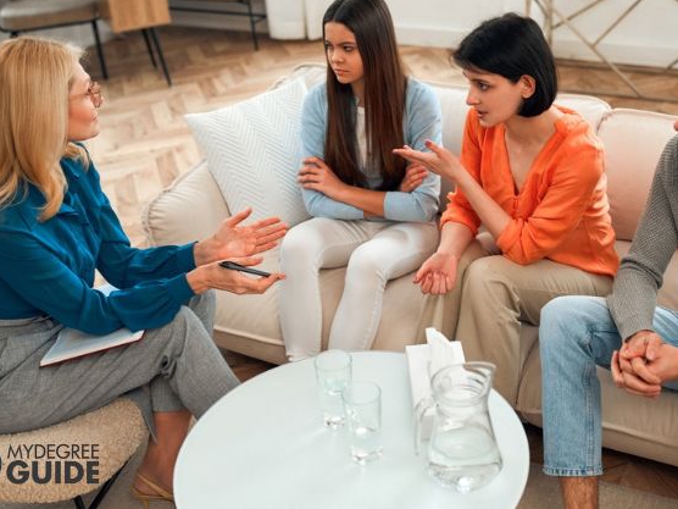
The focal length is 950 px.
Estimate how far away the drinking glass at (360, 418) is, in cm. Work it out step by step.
Edge pixels: (362, 381), (363, 464)
Actual size ≈ 14.3 cm
Size in the image = √((363 − 362)² + (464 − 381)²) = 83 px
Distance from the camera = focal length × actual size ÷ size in the image = 950 × 14.3 ÷ 83 = 163.7 cm
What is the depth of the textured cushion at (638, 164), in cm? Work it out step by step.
Edge pixels: (667, 115), (618, 239)
Actual size ≈ 33.7 cm
Size in the image = √((667 − 618)² + (239 − 115)²) = 133 px
Distance from the camera = focal length × actual size ÷ size in the image = 950 × 33.7 ÷ 133 = 240.7 cm
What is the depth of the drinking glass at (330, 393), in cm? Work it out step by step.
Edge pixels: (331, 350), (338, 427)
Actual size ≈ 13.7 cm
Size in the image = √((338 − 331)² + (427 − 350)²) = 77 px
Distance from the camera = focal length × actual size ÷ size in the image = 950 × 13.7 ÷ 77 = 169.0 cm
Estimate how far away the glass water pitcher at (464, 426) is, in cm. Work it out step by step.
Edge pixels: (453, 364), (464, 492)
Actual size ≈ 20.9 cm
Size in the image = √((464 − 453)² + (492 − 364)²) = 128 px
Distance from the camera = focal length × actual size ÷ size in the image = 950 × 20.9 ÷ 128 = 155.1 cm
